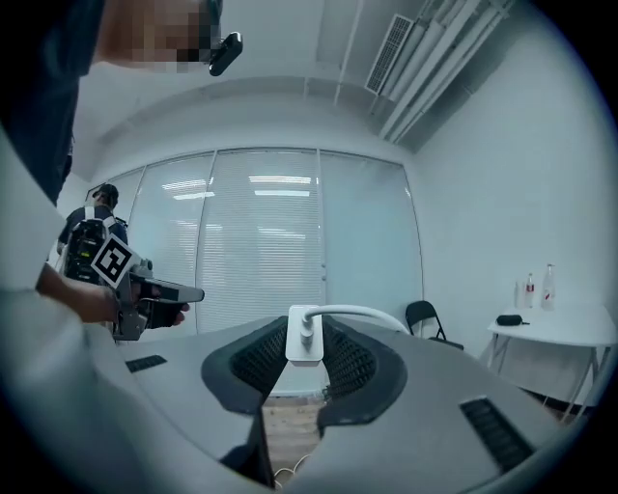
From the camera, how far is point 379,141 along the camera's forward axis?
5.131 feet

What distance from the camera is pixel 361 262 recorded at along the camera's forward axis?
126.8cm

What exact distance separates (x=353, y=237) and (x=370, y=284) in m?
0.451

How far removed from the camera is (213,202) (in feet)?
3.954

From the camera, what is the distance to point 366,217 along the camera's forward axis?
4.446 feet

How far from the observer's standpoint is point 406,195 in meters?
1.476

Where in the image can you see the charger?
(303, 341)

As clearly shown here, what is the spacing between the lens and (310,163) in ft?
4.561

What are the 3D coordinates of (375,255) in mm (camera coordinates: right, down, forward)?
(632, 101, 1297)

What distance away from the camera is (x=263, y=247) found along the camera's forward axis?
118.8cm

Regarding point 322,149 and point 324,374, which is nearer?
point 324,374

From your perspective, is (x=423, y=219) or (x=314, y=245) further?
(x=423, y=219)

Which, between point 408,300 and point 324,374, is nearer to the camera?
point 324,374

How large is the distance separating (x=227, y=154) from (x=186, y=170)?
0.493 m

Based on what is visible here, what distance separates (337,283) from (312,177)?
1030 millimetres

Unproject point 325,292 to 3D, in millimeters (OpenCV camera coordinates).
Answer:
(151, 407, 1183)

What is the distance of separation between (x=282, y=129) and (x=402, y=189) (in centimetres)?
155.9

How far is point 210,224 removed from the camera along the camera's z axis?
1167mm
